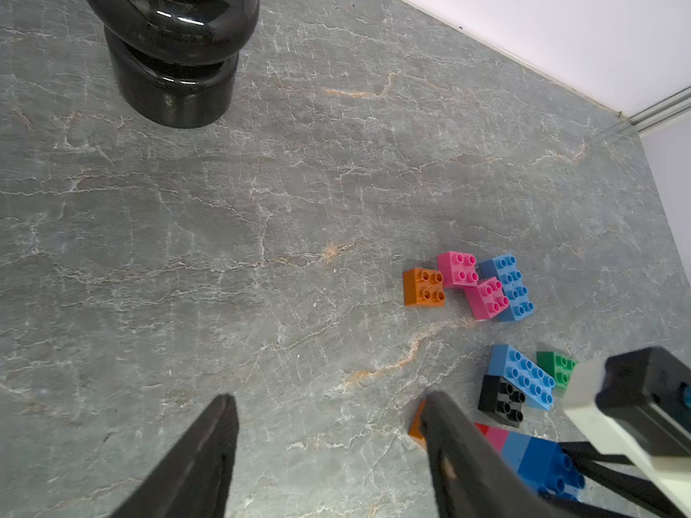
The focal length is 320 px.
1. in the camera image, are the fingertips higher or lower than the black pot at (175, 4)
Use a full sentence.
In the camera image, the fingertips appear lower than the black pot at (175, 4).
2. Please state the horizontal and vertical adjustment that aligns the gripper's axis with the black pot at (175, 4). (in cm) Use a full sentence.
To line the gripper up with the black pot at (175, 4) in its own frame, it should move 9cm to the left and 11cm up.
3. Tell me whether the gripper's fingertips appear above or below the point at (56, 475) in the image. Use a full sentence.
In the image, the gripper's fingertips are above the point at (56, 475).
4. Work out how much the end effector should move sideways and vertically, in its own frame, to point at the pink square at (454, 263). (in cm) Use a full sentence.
In the gripper frame, pointing the fingers straight at the pink square at (454, 263) calls for a shift of 13cm to the right and 8cm down.
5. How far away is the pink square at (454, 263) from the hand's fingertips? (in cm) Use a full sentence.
The straight-line distance between the gripper tips and the pink square at (454, 263) is 26cm.
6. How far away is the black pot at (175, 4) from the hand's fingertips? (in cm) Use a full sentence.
The straight-line distance between the gripper tips and the black pot at (175, 4) is 21cm.
